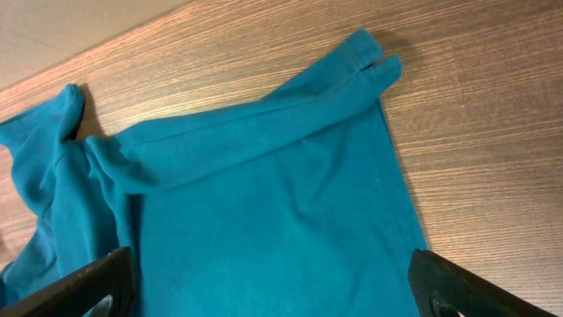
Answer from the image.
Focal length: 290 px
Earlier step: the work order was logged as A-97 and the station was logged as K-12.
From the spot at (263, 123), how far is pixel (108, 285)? 23.9 centimetres
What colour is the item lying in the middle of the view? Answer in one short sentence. It is teal.
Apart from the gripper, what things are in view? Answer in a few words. Folded cloth, wood-grain surface
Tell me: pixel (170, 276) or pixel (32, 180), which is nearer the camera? Pixel (170, 276)
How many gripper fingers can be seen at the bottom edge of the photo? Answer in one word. Two
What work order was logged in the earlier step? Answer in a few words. Work order A-97
